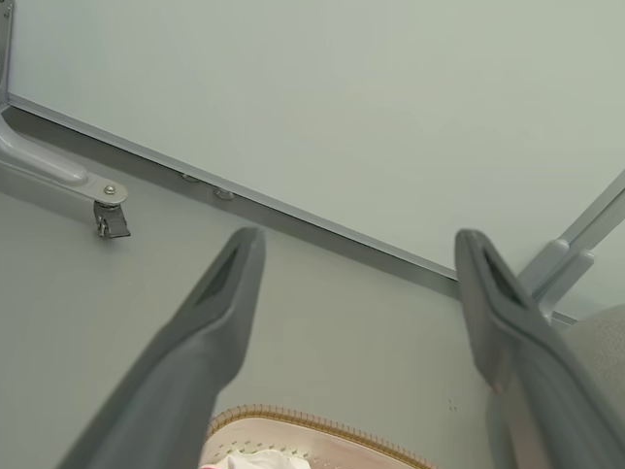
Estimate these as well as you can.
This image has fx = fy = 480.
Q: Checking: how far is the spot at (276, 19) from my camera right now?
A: Looks like 64.7 centimetres.
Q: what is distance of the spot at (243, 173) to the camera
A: About 80.7 centimetres.
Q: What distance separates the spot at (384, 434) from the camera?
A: 68.0 centimetres, roughly.
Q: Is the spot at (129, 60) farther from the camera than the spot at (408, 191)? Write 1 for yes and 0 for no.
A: 0
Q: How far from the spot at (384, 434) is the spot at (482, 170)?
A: Close to 44.0 centimetres.
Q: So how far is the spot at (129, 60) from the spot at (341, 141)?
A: Approximately 33.3 centimetres.
